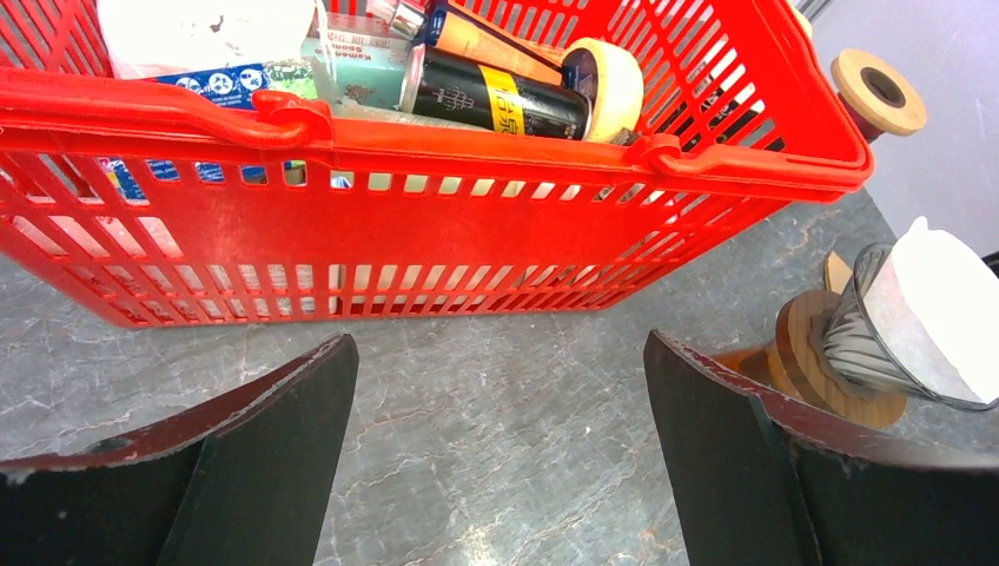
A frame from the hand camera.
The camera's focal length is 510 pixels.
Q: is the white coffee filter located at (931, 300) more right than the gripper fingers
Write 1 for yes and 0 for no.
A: 1
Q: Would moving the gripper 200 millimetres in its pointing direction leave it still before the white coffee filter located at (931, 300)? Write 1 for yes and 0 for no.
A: 0
